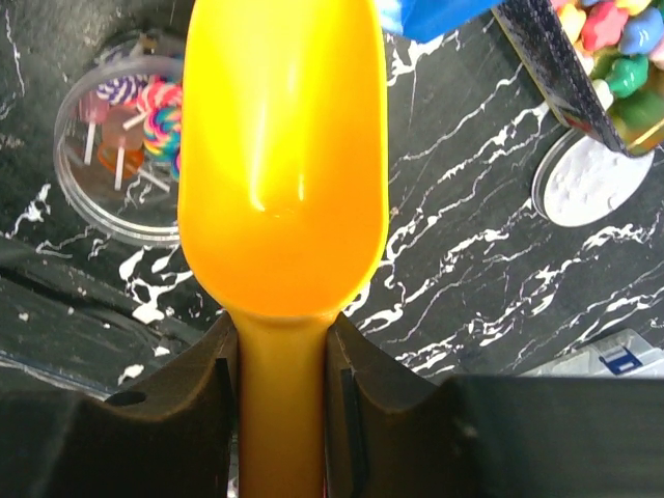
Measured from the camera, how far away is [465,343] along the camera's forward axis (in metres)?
0.429

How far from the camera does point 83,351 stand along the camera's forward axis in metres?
0.313

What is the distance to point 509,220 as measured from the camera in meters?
0.350

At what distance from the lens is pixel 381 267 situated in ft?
1.119

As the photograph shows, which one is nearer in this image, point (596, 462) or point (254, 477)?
point (596, 462)

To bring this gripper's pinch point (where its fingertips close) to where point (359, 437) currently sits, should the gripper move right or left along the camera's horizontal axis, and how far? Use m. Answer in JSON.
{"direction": "right", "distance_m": 0.020}

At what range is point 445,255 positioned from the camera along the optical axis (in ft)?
1.158

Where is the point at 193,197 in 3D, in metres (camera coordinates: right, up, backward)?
(-0.039, 0.014, -0.123)

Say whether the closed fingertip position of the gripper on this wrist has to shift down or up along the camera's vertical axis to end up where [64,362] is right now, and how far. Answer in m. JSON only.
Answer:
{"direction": "down", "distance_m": 0.064}

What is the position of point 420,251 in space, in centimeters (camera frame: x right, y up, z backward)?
(6.5, -0.2, -34.3)

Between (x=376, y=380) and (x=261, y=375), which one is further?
(x=261, y=375)

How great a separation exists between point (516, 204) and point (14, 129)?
32.3 cm

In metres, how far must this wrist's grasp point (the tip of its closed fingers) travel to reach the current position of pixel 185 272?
0.168

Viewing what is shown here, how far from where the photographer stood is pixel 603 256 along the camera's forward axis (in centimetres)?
40.6

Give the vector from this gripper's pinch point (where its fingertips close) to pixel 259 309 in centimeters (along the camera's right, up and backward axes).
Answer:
(-0.2, 0.5, 3.7)

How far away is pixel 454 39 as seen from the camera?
0.835 ft

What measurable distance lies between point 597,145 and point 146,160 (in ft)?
0.947

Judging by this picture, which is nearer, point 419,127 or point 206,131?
point 206,131

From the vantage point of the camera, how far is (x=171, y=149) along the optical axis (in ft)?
0.748

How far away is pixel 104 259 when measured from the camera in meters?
0.271

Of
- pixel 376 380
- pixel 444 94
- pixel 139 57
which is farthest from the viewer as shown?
pixel 444 94

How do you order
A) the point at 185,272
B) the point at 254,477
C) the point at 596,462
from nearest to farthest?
1. the point at 596,462
2. the point at 254,477
3. the point at 185,272

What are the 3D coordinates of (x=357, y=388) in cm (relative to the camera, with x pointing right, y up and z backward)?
(0.4, -2.4, -7.7)

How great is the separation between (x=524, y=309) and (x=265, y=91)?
1.183 ft

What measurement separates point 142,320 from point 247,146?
0.751ft

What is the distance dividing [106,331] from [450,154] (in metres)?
0.268

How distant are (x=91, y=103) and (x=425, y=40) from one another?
15.2cm
